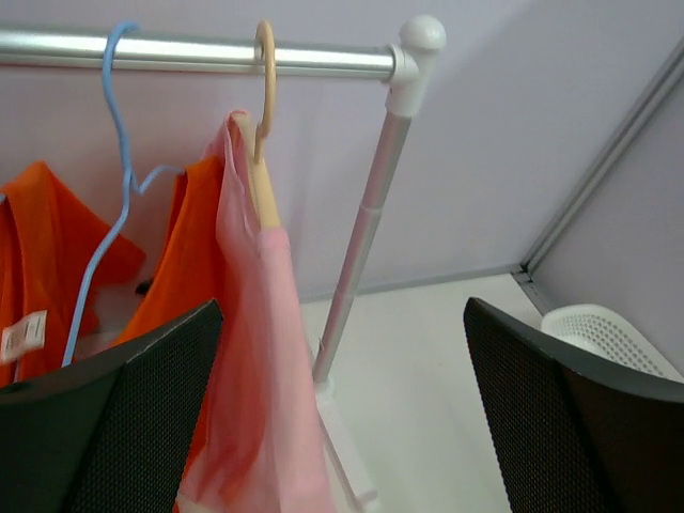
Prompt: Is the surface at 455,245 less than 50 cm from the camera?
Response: no

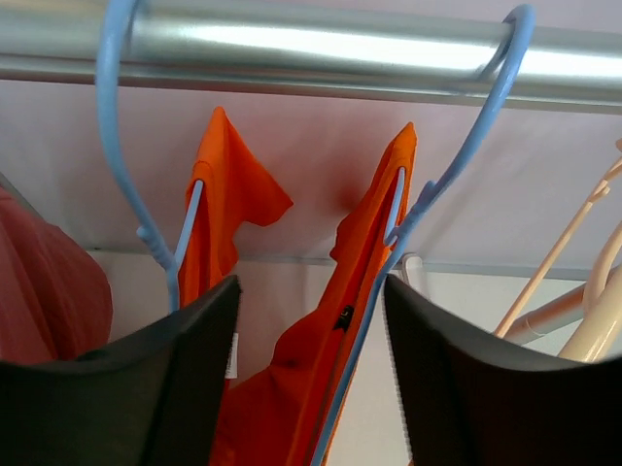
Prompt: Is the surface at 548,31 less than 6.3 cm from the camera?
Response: no

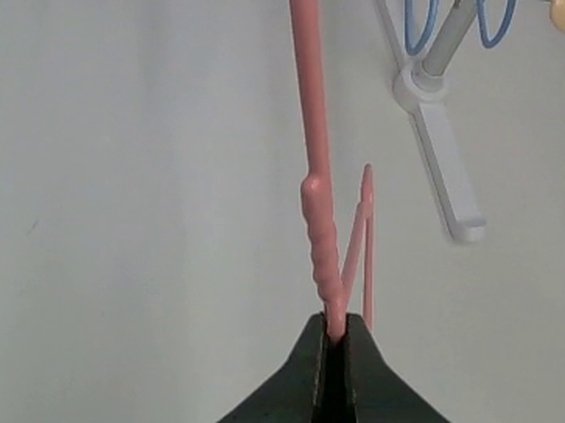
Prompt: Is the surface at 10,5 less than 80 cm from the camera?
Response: yes

